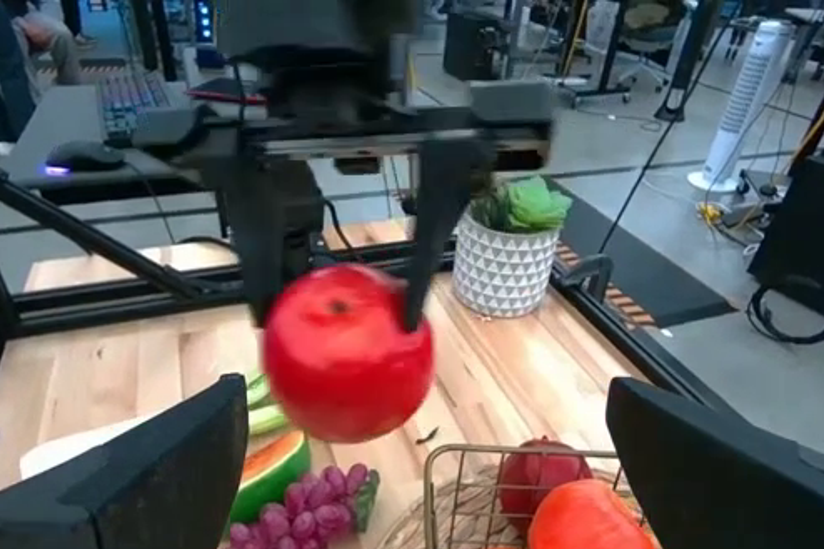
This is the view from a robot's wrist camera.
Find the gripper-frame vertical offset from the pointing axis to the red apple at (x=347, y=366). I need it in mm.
down: 44
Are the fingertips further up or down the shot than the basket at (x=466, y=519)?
Up
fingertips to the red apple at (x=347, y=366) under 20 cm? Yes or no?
Yes
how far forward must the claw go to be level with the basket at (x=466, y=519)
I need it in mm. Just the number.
278
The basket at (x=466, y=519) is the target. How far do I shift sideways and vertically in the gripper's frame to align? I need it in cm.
right: 5.8; down: 28.5
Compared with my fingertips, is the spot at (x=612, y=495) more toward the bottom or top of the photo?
Bottom
